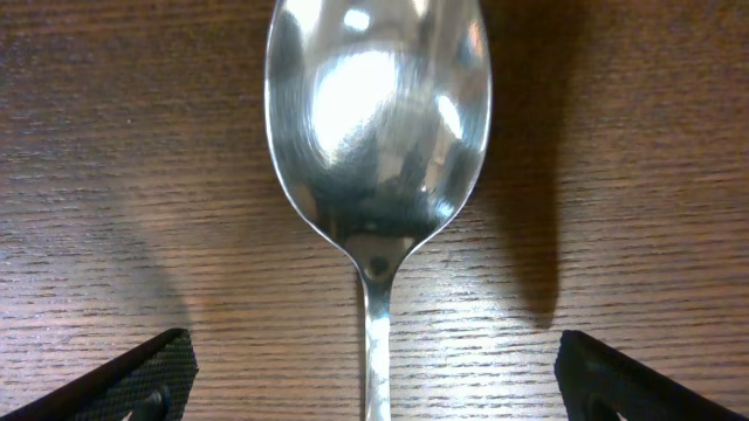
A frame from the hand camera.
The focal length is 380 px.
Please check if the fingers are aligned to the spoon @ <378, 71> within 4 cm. No.
